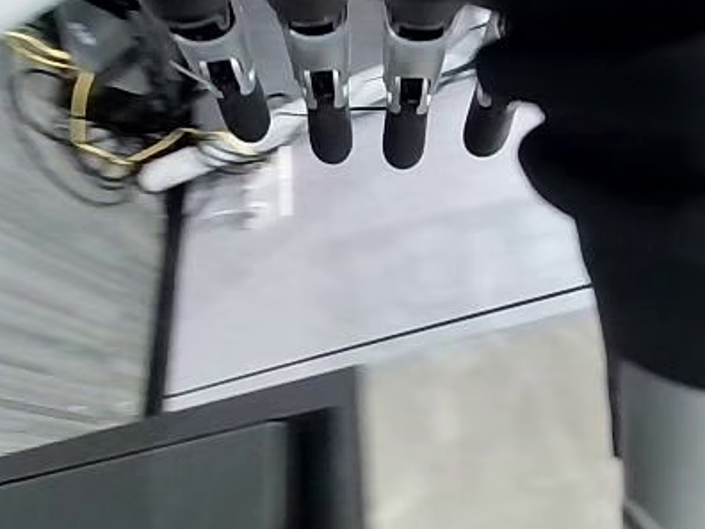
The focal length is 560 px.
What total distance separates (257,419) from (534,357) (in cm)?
13.1

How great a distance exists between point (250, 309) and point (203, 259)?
0.459ft

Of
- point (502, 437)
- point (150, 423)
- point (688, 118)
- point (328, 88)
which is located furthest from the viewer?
point (150, 423)

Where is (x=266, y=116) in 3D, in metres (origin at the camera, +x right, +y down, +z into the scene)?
(-0.027, -0.047, 0.175)

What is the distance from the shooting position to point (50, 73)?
0.888 metres

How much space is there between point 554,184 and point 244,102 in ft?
0.378

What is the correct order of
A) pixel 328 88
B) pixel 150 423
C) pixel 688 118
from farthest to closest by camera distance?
pixel 150 423 > pixel 328 88 > pixel 688 118

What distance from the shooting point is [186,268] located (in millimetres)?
956

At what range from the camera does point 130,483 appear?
284 millimetres

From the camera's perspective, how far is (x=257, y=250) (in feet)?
2.995

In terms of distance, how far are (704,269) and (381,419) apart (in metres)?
0.191

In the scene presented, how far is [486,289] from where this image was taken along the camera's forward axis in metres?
0.729

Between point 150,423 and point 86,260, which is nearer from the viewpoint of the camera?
point 150,423

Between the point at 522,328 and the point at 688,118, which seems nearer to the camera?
the point at 688,118

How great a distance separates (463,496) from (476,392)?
0.126ft

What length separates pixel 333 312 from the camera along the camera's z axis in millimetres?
815

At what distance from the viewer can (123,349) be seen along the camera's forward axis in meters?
0.916

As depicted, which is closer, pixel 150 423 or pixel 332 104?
pixel 332 104

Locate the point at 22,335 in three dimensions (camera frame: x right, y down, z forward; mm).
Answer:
(-441, 94, 774)

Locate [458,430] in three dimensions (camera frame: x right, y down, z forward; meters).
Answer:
(0.042, 0.066, 0.224)

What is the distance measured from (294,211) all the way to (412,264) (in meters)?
0.234

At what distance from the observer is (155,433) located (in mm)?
290

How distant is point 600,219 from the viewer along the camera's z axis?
6.6cm
